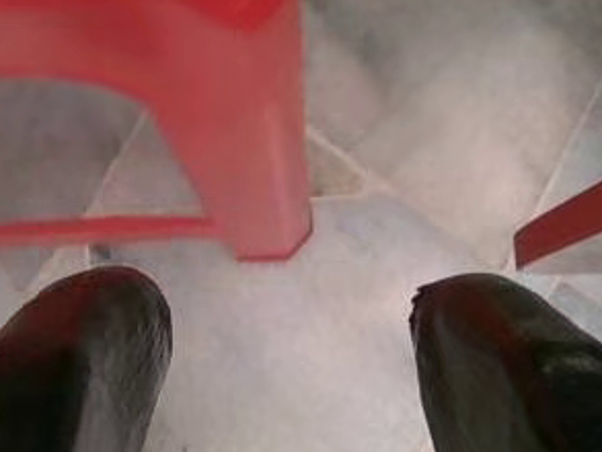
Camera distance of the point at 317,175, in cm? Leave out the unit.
67.0
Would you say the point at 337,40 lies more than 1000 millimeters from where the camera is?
No.
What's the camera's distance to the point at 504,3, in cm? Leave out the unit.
69.8
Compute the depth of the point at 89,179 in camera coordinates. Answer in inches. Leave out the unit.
25.8
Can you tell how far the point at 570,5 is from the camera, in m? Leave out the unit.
0.703
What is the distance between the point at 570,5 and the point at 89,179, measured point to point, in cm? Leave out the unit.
41.4
